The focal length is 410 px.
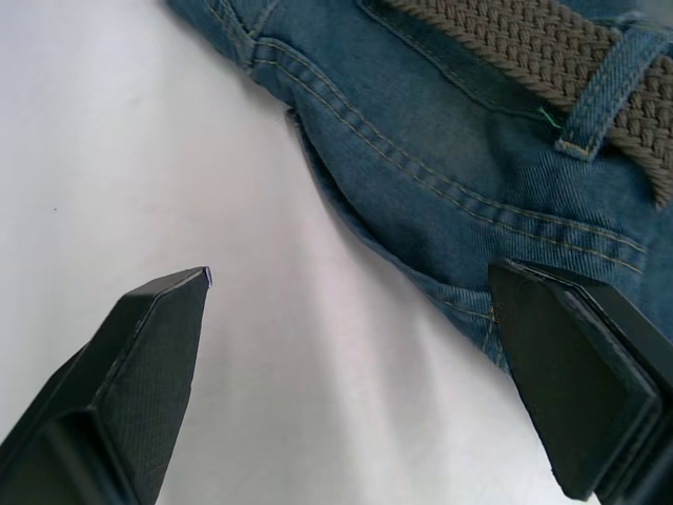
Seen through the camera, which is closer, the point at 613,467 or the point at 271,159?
the point at 613,467

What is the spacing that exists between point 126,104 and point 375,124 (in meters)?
0.139

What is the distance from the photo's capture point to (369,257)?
7.23 inches

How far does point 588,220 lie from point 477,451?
0.097 metres

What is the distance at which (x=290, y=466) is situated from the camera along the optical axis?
0.165 m

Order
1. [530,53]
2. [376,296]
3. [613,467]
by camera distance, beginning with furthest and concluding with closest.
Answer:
[376,296] → [530,53] → [613,467]

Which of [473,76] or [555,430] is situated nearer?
[555,430]

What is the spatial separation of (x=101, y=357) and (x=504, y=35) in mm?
155

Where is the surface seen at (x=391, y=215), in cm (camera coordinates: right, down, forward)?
(2.3, -1.3, 16.4)

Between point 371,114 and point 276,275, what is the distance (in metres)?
0.081

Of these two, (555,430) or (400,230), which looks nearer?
(555,430)

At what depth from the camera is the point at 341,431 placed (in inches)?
6.57

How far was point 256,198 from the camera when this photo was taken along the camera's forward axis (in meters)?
0.198

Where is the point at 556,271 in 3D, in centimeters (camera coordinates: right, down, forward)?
(4.5, 0.5, 8.2)

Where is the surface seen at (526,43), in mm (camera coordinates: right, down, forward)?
(66, -69, 140)

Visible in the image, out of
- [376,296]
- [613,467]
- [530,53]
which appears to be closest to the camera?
[613,467]

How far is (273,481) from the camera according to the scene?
0.536 feet

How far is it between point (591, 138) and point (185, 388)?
0.441ft

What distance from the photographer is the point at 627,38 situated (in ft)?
0.403

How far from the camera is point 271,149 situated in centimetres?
20.4

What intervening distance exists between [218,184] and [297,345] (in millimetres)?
86

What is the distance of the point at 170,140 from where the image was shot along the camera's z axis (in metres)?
0.211

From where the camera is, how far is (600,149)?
0.425ft
